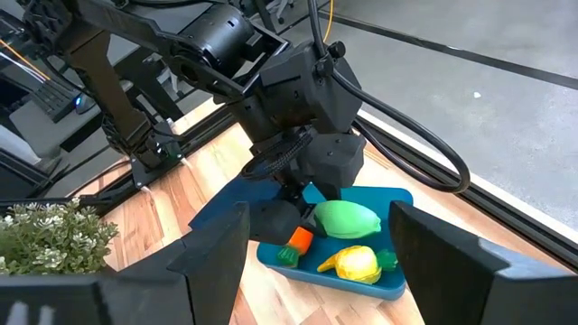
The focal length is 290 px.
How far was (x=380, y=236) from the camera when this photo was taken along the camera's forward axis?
0.402m

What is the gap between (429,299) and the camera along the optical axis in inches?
3.13

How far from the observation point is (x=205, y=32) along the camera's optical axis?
0.862ft

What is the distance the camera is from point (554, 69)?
1.562 m

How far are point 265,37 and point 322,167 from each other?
142 mm

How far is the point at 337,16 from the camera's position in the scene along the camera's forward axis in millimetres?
2868

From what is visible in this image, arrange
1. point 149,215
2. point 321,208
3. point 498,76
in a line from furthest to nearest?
point 498,76 > point 149,215 > point 321,208

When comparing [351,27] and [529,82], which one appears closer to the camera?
[529,82]

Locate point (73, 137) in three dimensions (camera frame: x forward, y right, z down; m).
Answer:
(0.917, -0.698, -0.079)

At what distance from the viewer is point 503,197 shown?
0.368 metres

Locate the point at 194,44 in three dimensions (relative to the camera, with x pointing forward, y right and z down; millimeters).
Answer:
(258, -88, -104)

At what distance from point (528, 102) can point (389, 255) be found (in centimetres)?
161.8

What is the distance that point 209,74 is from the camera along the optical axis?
0.860 feet

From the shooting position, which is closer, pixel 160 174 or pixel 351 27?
pixel 160 174

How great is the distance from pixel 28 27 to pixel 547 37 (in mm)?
2364

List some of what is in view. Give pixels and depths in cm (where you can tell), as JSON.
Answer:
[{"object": "tub", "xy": [388, 193], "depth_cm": 37.8}, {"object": "yellow lemon", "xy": [357, 263], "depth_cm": 34.3}, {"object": "orange carrot", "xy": [300, 236]}]

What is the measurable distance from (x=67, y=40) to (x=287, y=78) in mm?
320

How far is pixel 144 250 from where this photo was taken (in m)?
0.546
